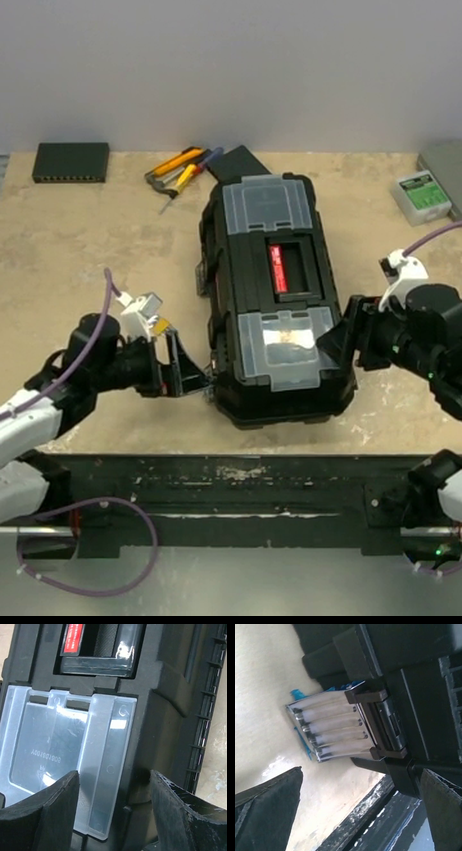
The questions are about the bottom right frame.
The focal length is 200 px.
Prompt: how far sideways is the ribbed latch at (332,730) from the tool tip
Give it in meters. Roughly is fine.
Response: Left: 0.02 meters.

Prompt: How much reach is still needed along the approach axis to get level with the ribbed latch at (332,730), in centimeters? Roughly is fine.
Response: About 4 centimeters.

